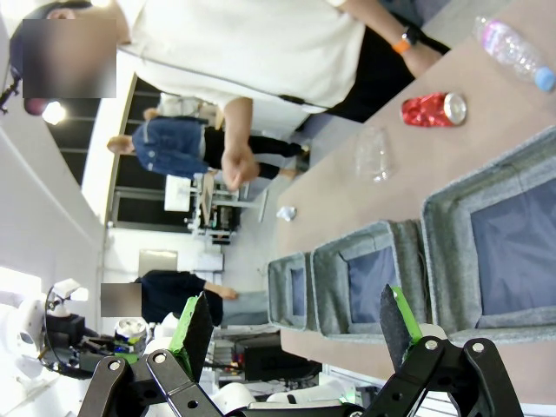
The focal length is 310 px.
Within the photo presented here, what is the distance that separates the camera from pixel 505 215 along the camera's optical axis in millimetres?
372

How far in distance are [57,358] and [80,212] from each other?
4.196 meters

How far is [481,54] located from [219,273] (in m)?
5.743

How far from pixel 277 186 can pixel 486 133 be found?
3308 millimetres

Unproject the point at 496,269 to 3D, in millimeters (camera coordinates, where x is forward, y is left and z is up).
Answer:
(379, -319, -79)

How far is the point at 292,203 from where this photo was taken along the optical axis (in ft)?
3.732

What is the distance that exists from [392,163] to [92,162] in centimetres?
584.6

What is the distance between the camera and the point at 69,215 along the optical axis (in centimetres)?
337.6

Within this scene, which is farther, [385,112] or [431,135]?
[385,112]

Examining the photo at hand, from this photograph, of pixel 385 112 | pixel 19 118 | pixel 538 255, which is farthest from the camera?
pixel 19 118

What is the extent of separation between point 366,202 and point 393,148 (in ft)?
0.484

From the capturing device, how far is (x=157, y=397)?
9.2cm

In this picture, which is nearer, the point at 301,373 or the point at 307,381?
the point at 301,373

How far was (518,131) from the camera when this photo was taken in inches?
13.96

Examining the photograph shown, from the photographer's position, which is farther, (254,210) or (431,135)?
(254,210)

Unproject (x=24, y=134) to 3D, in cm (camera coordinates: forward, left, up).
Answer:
(203.0, 213.7, 69.1)

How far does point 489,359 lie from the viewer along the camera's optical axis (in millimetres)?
80

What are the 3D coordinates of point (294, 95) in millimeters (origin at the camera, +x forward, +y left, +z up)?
(727, -45, 289)

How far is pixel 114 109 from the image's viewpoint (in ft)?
16.268

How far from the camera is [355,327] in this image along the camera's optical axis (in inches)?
27.33

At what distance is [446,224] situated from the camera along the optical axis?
45.5cm

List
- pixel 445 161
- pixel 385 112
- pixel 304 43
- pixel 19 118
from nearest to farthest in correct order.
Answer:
pixel 445 161
pixel 304 43
pixel 385 112
pixel 19 118

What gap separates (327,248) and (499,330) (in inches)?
17.75
